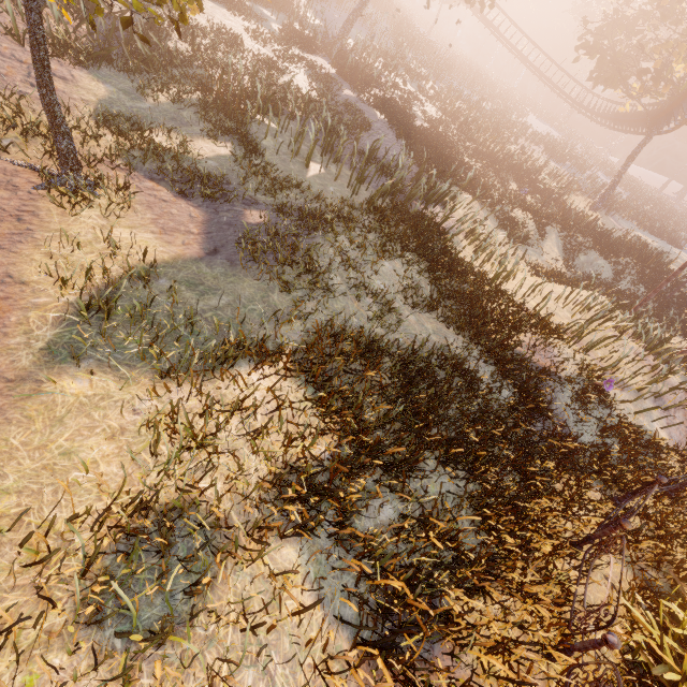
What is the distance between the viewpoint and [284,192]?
858 cm

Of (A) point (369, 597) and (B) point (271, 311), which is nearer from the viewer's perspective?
(A) point (369, 597)

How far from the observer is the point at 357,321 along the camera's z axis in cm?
689

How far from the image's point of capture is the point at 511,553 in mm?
5324

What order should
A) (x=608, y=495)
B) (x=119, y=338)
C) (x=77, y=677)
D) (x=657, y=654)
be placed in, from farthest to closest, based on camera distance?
(x=608, y=495) → (x=657, y=654) → (x=119, y=338) → (x=77, y=677)

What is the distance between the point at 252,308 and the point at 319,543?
3.51 meters

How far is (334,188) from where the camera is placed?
10.3 m

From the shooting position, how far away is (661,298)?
1955cm

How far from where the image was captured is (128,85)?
29.3ft

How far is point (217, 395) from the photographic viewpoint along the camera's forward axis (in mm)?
4176

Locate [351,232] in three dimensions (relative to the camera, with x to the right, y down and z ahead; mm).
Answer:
(201, -2767, 8555)

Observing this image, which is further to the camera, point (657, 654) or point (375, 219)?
point (375, 219)

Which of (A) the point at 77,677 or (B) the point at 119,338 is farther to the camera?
(B) the point at 119,338

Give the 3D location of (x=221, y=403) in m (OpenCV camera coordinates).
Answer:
(-1.46, 0.72, 4.13)

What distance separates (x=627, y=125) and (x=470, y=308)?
36944 millimetres

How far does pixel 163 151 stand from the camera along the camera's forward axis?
7.62m

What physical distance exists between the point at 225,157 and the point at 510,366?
353 inches

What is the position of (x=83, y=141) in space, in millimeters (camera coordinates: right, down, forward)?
(-5210, -4050, 6875)

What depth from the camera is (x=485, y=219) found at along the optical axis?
47.7ft

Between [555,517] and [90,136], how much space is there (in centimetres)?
1195

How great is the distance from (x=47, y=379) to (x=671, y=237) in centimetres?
5243

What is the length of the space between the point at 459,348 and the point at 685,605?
5967 millimetres

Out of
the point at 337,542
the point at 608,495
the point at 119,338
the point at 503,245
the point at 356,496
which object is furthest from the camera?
the point at 503,245
